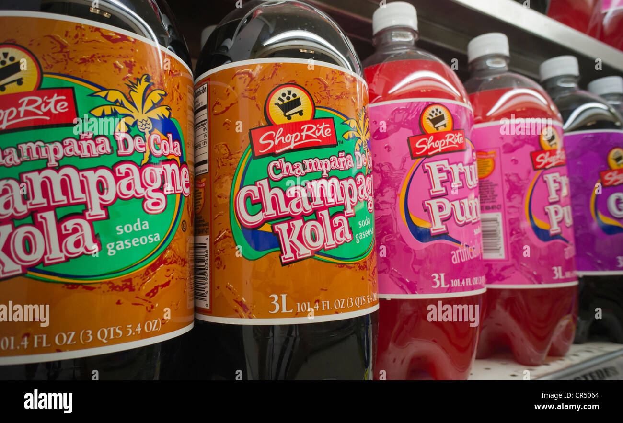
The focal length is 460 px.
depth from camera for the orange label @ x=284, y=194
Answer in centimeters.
roughly 29.7 cm
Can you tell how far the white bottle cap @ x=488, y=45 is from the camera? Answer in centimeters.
roughly 47.6 cm
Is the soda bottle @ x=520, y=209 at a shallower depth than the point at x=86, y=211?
no
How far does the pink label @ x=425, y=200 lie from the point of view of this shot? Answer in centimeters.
roughly 36.7 cm
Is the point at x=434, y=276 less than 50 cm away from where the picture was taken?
yes
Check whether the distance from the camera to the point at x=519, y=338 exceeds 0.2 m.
yes
